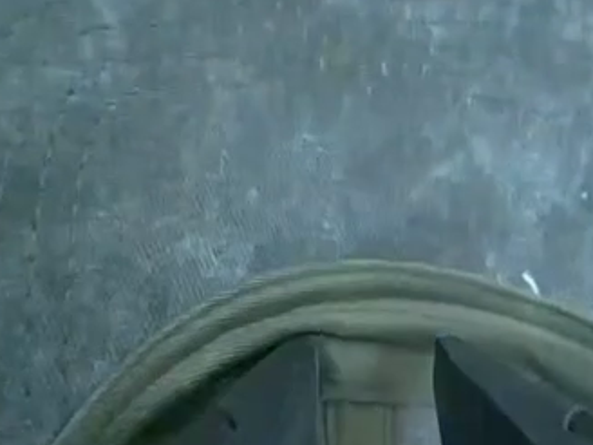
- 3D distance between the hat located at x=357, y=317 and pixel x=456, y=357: 2.6 cm
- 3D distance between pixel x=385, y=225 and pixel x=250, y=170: 3.0 cm
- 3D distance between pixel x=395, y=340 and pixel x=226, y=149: 5.1 cm
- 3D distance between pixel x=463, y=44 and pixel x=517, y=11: 1.6 cm
